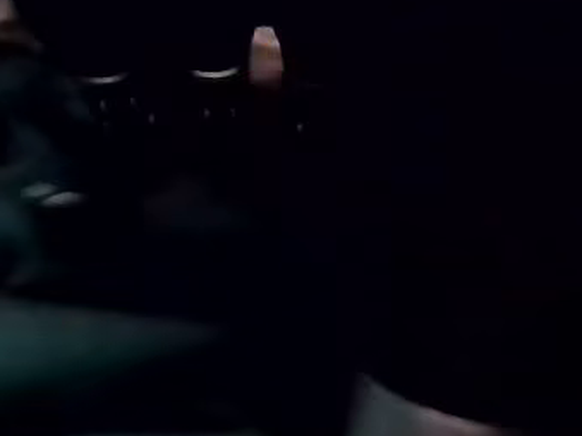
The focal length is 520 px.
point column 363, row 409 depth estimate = 6.7 centimeters
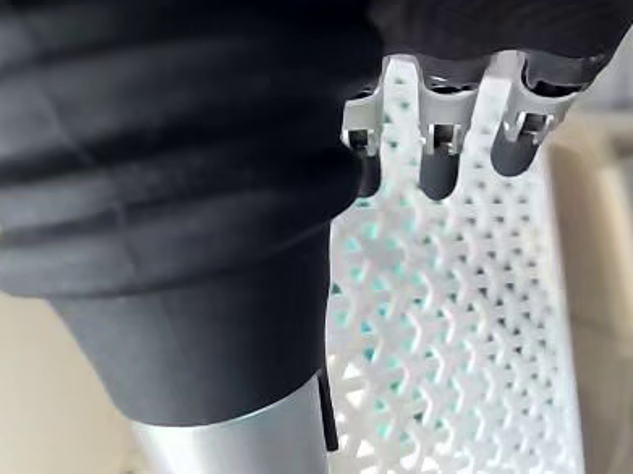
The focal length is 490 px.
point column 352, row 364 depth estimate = 17.2 centimeters
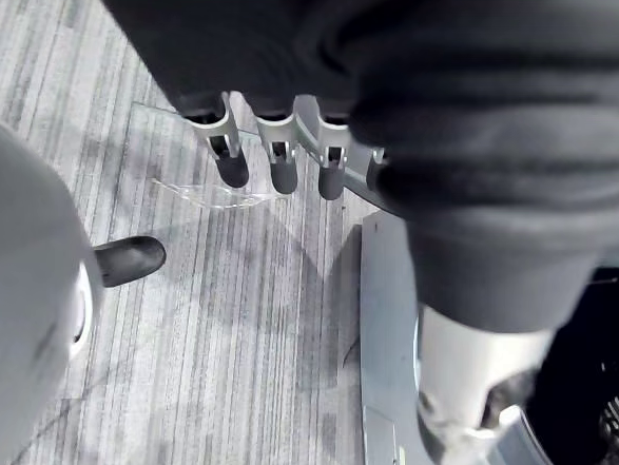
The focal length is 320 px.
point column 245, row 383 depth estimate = 57.4 centimeters
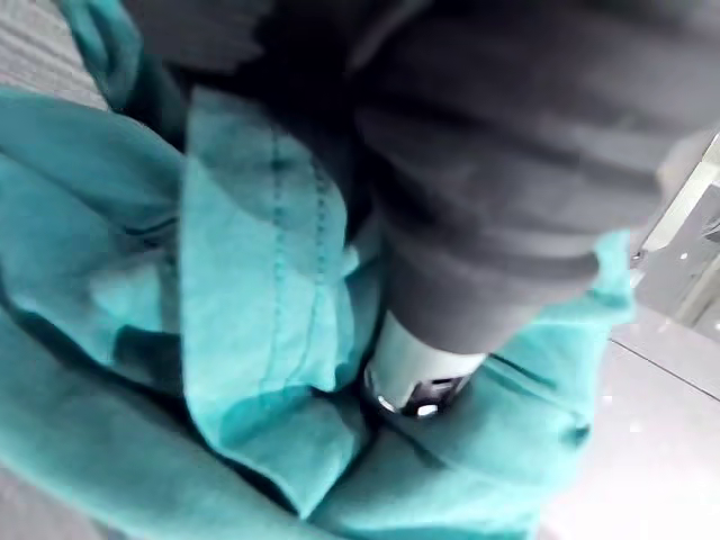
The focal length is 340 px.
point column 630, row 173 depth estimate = 5.2 centimeters
